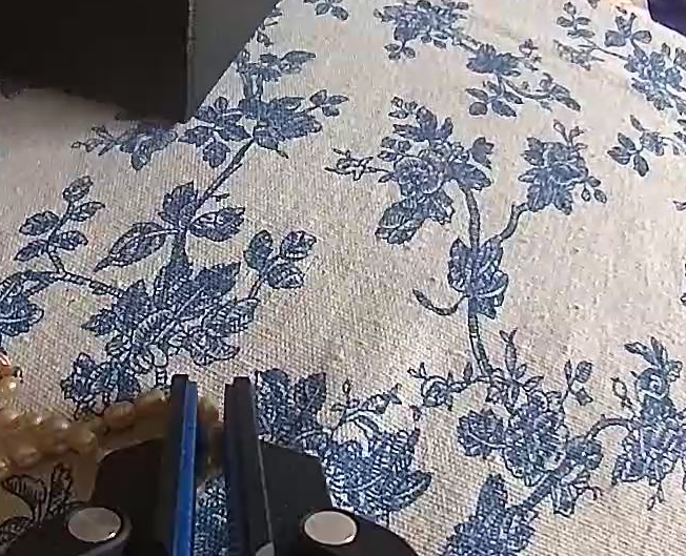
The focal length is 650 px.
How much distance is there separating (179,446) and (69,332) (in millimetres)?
53

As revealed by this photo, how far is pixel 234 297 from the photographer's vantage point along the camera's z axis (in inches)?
5.81

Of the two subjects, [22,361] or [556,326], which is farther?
[556,326]

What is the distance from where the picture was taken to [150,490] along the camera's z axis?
3.42 inches

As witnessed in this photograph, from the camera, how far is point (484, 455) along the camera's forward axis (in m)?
0.136

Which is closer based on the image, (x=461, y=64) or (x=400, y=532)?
(x=400, y=532)

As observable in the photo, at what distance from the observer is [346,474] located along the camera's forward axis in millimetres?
128

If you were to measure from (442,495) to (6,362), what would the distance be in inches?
3.78

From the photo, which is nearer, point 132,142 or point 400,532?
point 400,532

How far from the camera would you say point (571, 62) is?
245 millimetres

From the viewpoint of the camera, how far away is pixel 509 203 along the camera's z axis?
0.608ft

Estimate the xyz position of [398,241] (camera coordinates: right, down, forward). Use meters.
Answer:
(0.014, -0.009, 0.168)

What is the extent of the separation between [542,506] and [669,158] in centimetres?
15.0

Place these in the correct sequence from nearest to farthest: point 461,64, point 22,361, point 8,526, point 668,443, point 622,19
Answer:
point 8,526, point 22,361, point 668,443, point 461,64, point 622,19

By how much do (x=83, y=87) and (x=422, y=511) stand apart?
146 millimetres

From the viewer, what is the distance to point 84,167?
162 millimetres

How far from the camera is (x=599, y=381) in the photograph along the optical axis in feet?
0.506

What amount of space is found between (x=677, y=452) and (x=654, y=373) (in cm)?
2.3

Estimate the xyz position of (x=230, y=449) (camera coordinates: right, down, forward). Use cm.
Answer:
(-1.7, 2.7, 10.0)

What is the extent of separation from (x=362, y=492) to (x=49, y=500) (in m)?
0.061

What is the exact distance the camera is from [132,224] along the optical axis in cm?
15.4

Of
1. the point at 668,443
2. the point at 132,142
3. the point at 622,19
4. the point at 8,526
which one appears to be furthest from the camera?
the point at 622,19

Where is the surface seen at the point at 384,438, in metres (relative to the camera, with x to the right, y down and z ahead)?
(0.009, 0.034, 0.134)
